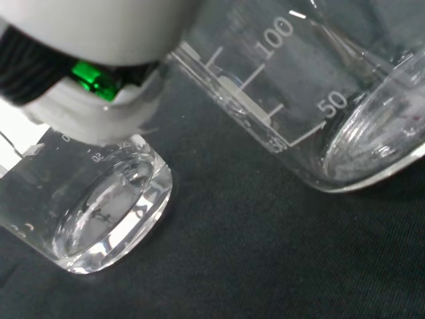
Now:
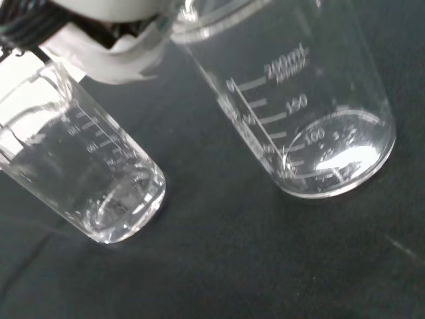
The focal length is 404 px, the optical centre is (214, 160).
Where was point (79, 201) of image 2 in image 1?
[35, 207]
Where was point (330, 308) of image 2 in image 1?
out of view
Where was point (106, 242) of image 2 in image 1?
[82, 271]
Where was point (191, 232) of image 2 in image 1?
[207, 252]
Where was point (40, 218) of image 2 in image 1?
[14, 241]
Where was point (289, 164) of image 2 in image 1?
moved
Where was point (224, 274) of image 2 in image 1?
out of view
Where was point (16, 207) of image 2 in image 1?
out of view
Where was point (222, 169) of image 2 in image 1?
[254, 155]
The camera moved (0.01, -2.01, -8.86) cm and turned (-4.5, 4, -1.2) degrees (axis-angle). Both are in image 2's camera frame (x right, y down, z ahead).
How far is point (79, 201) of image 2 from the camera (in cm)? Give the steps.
Match in image 1: (35, 207)
Lens distortion: small
Without the rotation = (35, 207) rotated by (4.5, -4, 1.2) degrees = (1, 172)
Shift in x = 1 - 79 = -78 px
Pixels from centre = 1 - 214 = -213 px
Depth = (focal length × move right - pixels from centre × move ahead) / shift = (404 × 0.01 - (-213) × (-8.86)) / (-78) = (4.04 - 1887.18) / (-78) = -1883.14 / (-78) = 24.1 cm
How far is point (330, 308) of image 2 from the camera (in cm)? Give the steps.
Match in image 1: out of view, so can't triangulate
Depth ≈ 15.5 cm
